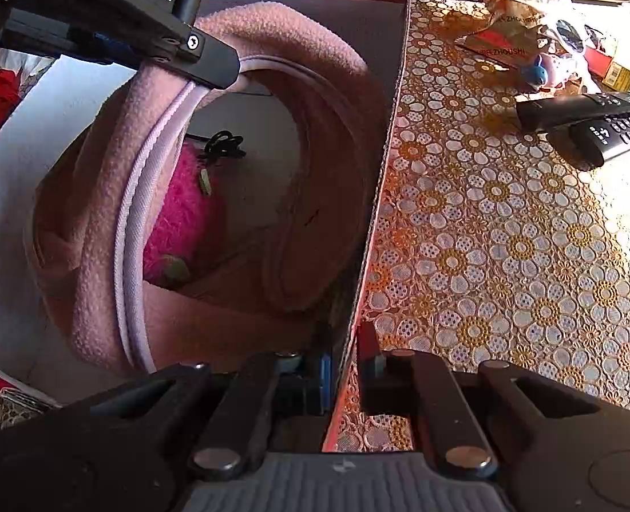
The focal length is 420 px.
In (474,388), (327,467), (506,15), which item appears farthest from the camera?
(506,15)

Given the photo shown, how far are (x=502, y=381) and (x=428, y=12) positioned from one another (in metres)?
0.432

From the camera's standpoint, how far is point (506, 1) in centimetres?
33.9

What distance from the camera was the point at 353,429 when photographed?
8.31 inches

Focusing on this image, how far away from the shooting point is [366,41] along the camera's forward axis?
0.254 m

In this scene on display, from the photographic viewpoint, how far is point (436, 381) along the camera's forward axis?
80 millimetres

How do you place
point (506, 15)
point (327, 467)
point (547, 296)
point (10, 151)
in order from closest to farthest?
1. point (327, 467)
2. point (10, 151)
3. point (547, 296)
4. point (506, 15)

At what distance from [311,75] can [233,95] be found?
190mm

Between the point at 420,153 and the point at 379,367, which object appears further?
the point at 420,153

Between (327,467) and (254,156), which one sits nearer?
(327,467)

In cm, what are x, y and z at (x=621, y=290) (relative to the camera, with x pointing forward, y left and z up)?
(23.1, -20.2, -2.6)

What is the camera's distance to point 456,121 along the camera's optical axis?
1.014 feet

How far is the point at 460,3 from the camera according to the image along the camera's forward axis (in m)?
0.402

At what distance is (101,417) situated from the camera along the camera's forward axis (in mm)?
65

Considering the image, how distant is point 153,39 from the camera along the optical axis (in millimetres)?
97

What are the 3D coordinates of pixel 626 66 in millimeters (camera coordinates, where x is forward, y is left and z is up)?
(305, -302, 181)

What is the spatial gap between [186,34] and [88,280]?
0.271ft

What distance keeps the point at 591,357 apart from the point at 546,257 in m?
0.072

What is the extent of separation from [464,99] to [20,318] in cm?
36.1

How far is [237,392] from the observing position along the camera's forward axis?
0.077 metres

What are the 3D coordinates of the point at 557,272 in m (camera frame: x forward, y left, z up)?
(0.242, -0.154, -0.013)

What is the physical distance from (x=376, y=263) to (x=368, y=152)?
95 millimetres

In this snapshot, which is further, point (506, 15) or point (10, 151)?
point (506, 15)
